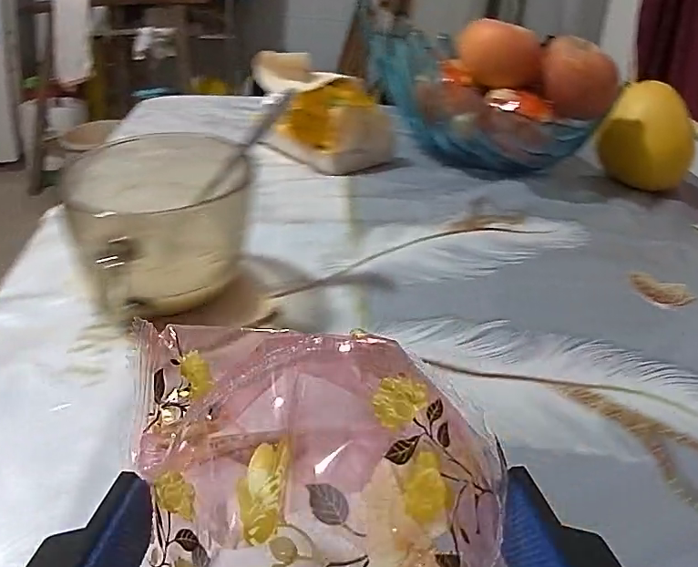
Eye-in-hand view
Okay, pixel (x=70, y=18) versus pixel (x=31, y=125): which one's closer to the camera?
a. pixel (x=70, y=18) b. pixel (x=31, y=125)
a
How far does the camera sit from pixel (x=205, y=112)?
a. 63.4 cm b. 37.6 cm
a
Measure the straight-line distance from pixel (x=661, y=373) to pixel (x=70, y=18).
a. 593.3 cm b. 416.2 cm c. 291.9 cm d. 204.8 cm
d
Has pixel (x=661, y=373) got more than 60 cm of space between it and the camera?
a. No b. Yes
a
